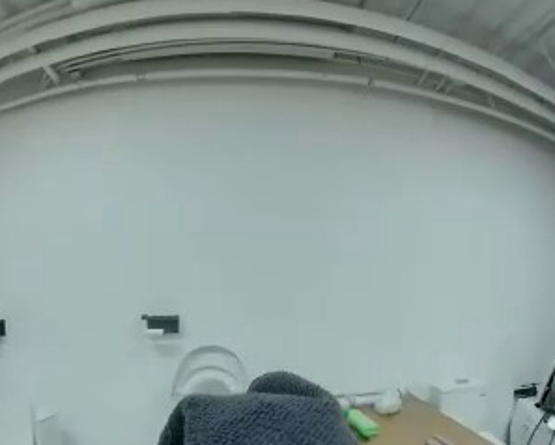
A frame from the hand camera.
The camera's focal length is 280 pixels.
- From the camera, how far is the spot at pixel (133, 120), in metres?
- Roughly 1.586 metres.
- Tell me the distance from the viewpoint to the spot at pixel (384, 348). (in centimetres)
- Roughly 136.3 centimetres.
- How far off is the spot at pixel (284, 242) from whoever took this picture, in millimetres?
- Roughly 1467 millimetres.
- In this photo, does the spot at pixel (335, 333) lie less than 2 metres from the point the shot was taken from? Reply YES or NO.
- YES.
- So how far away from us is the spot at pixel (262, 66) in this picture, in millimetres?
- Roughly 1690 millimetres.
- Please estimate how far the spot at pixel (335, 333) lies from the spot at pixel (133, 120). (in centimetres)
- Roughly 162.6 centimetres.
